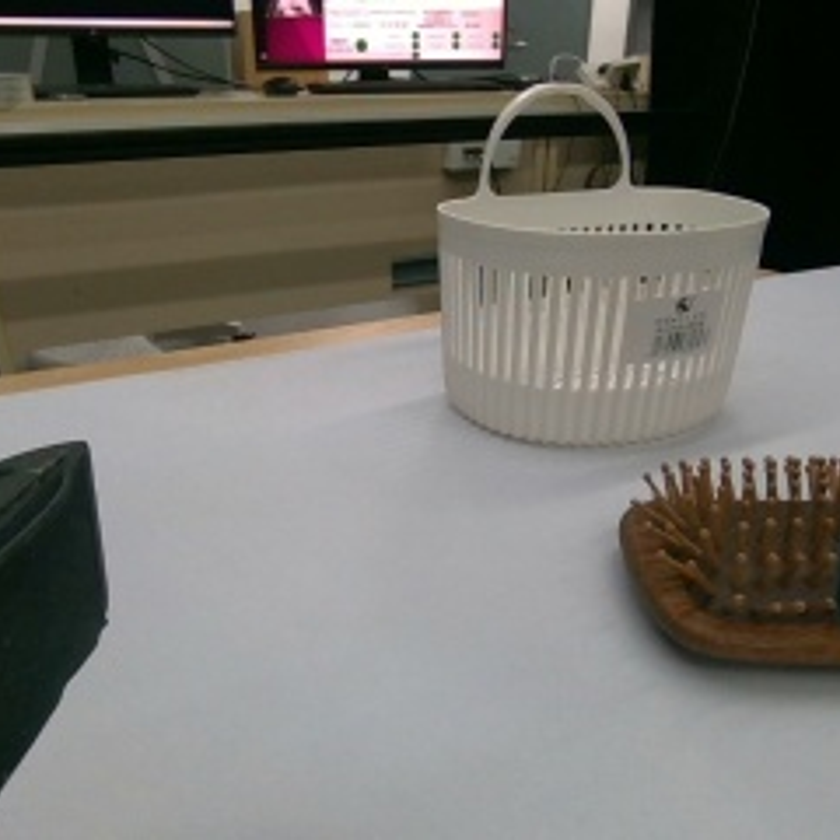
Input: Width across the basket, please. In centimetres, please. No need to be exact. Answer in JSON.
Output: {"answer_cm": 14}
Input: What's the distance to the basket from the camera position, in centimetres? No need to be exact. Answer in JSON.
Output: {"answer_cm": 31}
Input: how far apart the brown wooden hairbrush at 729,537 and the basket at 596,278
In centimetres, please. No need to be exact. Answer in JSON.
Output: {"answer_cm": 12}
